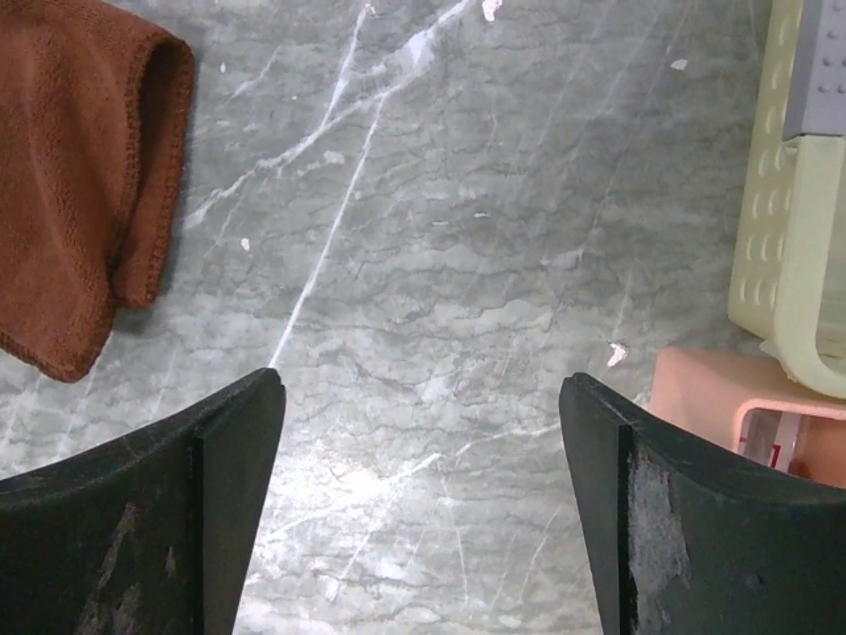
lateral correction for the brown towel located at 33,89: left
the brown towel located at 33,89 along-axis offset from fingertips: 146 mm
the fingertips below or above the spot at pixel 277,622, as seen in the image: above
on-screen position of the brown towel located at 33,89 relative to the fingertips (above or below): above
